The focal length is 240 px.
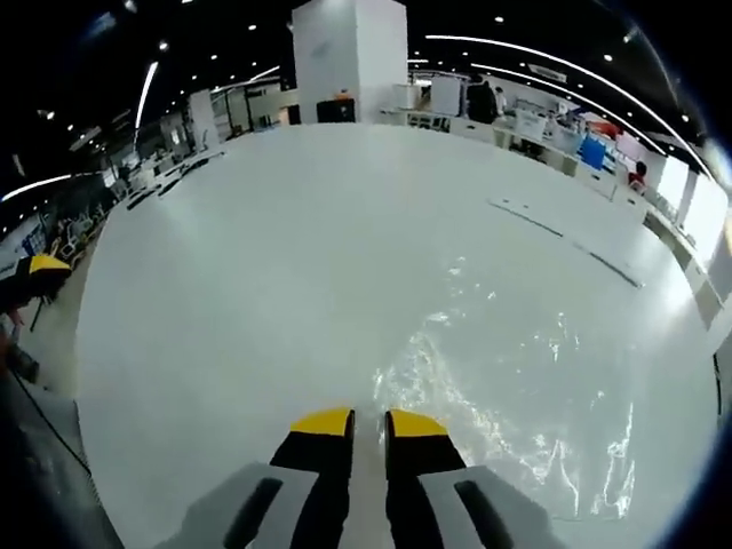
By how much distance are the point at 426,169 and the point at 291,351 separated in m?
0.42

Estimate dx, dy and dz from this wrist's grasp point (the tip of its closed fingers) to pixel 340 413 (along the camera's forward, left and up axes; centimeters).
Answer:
(-3.0, 2.3, 0.2)

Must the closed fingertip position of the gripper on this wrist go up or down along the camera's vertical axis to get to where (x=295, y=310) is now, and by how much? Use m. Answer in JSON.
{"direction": "up", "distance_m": 0.042}

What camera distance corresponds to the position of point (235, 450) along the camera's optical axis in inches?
4.14

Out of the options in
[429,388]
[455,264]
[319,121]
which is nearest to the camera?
[429,388]

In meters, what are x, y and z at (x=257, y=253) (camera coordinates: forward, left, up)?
(0.234, 0.115, 0.042)

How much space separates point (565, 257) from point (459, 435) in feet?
0.86

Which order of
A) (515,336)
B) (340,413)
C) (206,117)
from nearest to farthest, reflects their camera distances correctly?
(340,413) → (515,336) → (206,117)

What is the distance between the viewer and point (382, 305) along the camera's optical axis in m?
0.18

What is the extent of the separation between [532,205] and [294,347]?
0.42 m

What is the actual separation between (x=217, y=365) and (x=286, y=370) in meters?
0.06

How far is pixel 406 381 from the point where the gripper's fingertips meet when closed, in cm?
1.8

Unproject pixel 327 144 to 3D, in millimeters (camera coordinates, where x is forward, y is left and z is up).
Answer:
(599, 115, 433)

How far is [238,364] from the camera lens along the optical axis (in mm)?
147

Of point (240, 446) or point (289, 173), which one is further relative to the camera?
point (289, 173)

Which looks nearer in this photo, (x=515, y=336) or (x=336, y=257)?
(x=515, y=336)

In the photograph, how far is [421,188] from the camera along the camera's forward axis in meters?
0.34

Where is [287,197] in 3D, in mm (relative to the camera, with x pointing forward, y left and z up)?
(333, 121, 147)

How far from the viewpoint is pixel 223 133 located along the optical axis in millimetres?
3991

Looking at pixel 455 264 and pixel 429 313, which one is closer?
pixel 429 313

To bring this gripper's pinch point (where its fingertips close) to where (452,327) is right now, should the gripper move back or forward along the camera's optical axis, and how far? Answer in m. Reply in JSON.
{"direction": "forward", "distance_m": 0.039}

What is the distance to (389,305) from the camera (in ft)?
0.60

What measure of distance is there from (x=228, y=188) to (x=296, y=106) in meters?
2.47

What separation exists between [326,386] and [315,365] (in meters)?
0.02

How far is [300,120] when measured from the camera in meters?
2.02

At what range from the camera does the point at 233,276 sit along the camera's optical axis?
0.689 feet

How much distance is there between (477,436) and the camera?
0.11m
